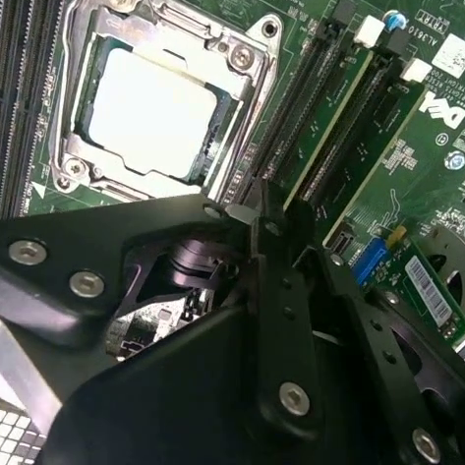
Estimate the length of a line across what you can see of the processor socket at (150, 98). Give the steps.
Actual size ≈ 7.8 cm
Opposite edges: (60, 87), (259, 112)
Size in the image = √((259 − 60)² + (112 − 87)²) = 201 px
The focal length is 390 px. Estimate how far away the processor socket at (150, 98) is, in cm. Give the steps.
Distance from the camera = focal length × actual size ÷ size in the image = 390 × 7.8 ÷ 201 = 15.1 cm
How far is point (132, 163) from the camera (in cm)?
16.3
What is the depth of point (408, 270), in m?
0.154
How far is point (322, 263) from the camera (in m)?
0.122
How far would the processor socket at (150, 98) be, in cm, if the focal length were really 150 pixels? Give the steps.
Distance from the camera = focal length × actual size ÷ size in the image = 150 × 7.8 ÷ 201 = 5.8 cm
